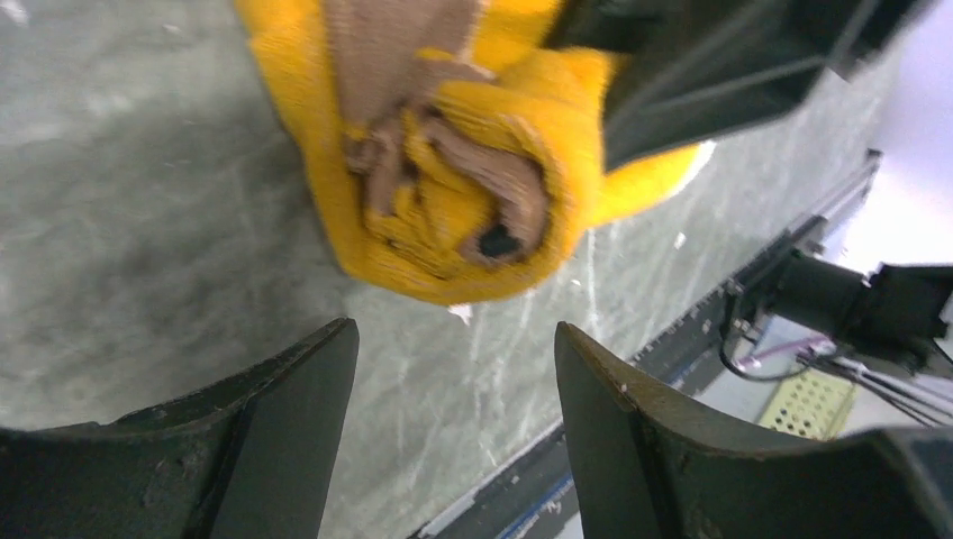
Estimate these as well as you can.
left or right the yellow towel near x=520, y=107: right
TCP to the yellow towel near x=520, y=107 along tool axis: 0.8 cm
